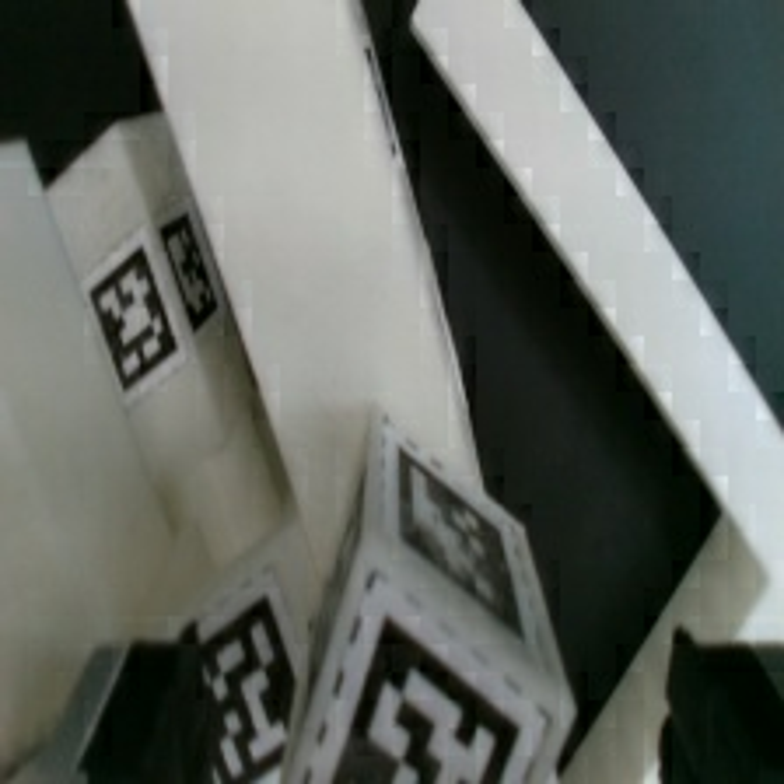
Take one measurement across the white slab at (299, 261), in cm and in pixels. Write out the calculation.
True span ~ 3.3 cm
Endpoints: (228, 285), (414, 223)
Apparent span = sqrt((414 - 228)**2 + (285 - 223)**2) = 196 px
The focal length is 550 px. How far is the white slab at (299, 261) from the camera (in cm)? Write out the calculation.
Depth = focal length * true span / apparent span = 550 * 3.3 / 196 = 9.3 cm
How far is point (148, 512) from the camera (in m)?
0.128
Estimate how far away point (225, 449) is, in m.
0.179
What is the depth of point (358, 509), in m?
0.084
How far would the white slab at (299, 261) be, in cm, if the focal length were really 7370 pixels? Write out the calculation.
Depth = focal length * true span / apparent span = 7370 * 3.3 / 196 = 124.1 cm
